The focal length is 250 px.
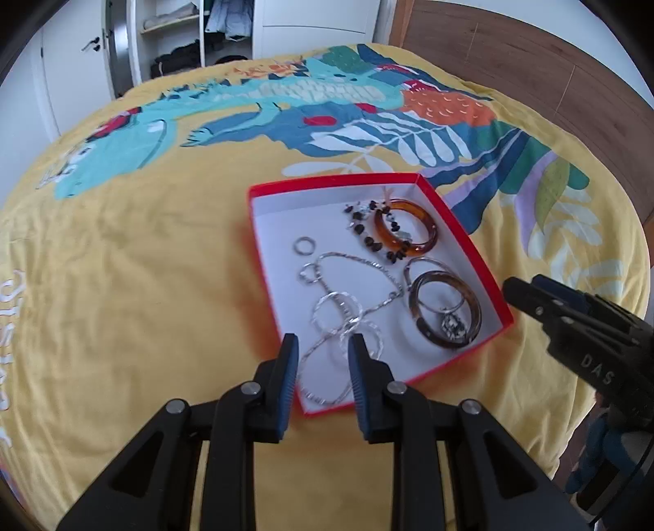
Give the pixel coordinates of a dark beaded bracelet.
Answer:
(370,241)

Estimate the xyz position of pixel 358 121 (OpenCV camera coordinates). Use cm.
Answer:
(6.4, -28.4, 39.7)

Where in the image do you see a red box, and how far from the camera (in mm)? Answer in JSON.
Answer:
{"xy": [381, 320], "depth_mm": 210}

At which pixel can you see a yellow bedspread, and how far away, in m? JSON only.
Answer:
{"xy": [122, 306], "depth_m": 0.184}

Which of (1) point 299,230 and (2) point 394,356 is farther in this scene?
(1) point 299,230

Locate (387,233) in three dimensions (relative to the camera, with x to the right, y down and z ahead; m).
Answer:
(0.066, -0.044, 0.252)

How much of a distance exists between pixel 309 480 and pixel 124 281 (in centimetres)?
24.6

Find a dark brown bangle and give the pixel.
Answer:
(474, 304)

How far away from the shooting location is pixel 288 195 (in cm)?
24.7

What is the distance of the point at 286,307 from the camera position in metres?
0.207

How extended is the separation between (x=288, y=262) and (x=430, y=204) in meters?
0.178

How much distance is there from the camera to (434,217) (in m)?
0.268

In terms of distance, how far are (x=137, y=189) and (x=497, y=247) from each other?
48.8 centimetres

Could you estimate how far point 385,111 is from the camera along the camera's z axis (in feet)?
1.517

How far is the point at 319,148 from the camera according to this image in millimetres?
333

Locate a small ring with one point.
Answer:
(304, 246)

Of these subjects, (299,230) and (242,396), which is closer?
(242,396)

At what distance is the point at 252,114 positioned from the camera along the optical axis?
397mm

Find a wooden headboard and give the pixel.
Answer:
(531, 69)

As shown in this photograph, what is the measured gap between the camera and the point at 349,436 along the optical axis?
0.492 ft

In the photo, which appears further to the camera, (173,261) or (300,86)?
(300,86)

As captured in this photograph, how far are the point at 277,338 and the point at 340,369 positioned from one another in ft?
0.178

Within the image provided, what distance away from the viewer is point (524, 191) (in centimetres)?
32.1
